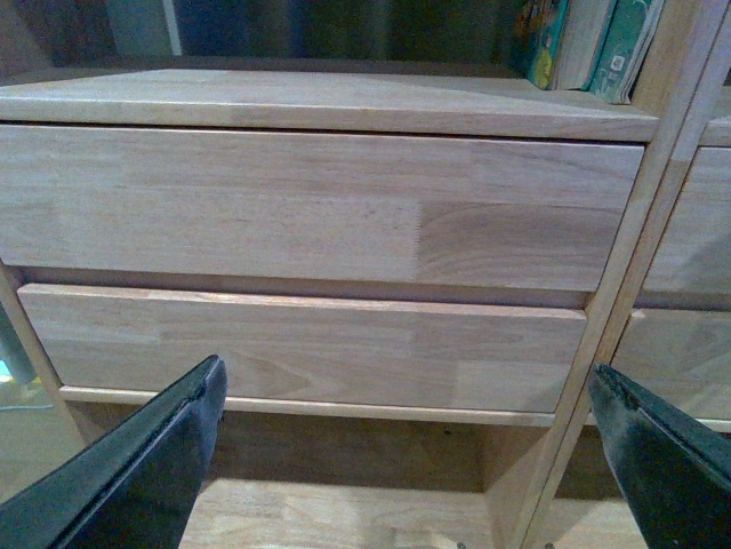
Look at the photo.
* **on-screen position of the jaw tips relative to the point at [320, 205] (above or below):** below
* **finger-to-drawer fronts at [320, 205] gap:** 29.7 centimetres
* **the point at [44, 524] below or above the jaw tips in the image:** below
